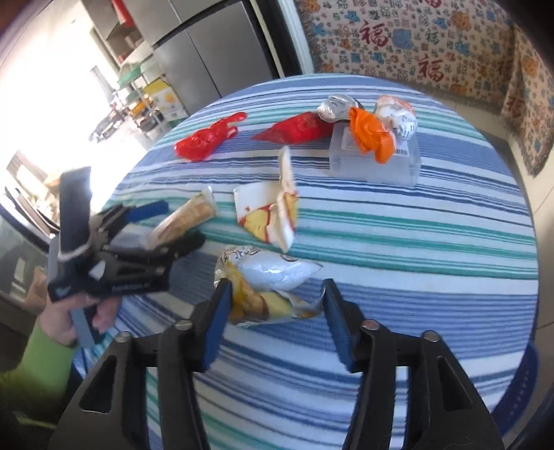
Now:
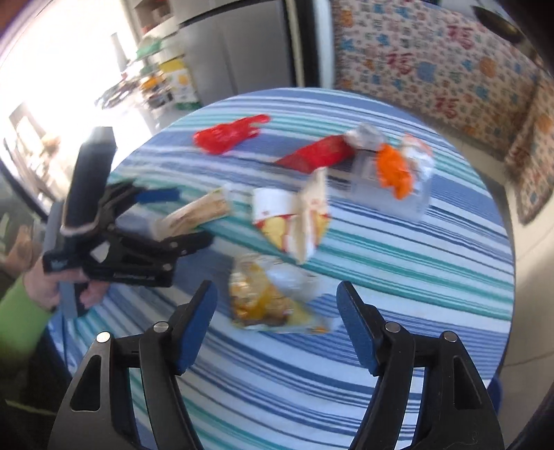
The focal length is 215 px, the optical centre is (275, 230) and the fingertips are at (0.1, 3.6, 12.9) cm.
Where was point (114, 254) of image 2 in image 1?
[110, 269]
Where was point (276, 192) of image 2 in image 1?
[257, 185]
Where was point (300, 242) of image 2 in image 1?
[279, 229]
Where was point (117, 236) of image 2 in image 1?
[112, 254]
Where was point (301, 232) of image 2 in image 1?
[278, 219]
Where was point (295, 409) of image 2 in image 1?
[299, 409]
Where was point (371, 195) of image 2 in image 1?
[355, 167]
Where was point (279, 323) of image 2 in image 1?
[263, 318]
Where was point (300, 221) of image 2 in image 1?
[277, 208]
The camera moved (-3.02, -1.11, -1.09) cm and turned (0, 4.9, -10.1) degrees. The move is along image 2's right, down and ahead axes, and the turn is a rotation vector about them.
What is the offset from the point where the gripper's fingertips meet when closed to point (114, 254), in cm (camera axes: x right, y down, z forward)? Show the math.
In image 1: (110, 269)
Lens distortion: too large to triangulate
Depth ≈ 13.1 cm
Right of the camera ≈ -12.4 cm
Down from the camera ≈ 1.9 cm
Offset = (right, down, depth) - fingertips = (-12.4, 1.9, 13.1) - (0.1, 3.6, 12.9) = (-12.5, -1.7, 0.2) cm
Would the fingertips close on that exact spot? no
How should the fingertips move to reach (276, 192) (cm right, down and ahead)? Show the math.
In image 1: (257, 185)
Lens distortion: small
Corrected for the turn = (257, 185) rotated by (0, -4.9, 10.1) degrees = (247, 180)
Parallax in x = 247 - 276 = -29 px
Pixels from centre = 247 - 275 = -28 px
Depth = (focal length · move right - pixels from centre · move ahead) / parallax = (215 · (-3.02) - (-28) · (-1.09)) / (-29) = (-649.3 - 30.52) / (-29) = -679.82 / (-29) = 23.4 cm
Right of the camera = (x - centre x) · depth / focal length = (276 - 275) · 23.4 / 215 = 0.1 cm
Down from the camera = (y - centre y) · depth / focal length = (192 - 230) · 23.4 / 215 = -4.1 cm
Offset = (right, down, depth) - fingertips = (0.1, -4.1, 23.4) - (0.1, 3.6, 12.9) = (0.0, -7.7, 10.5) cm
Would the fingertips close on that exact spot? no
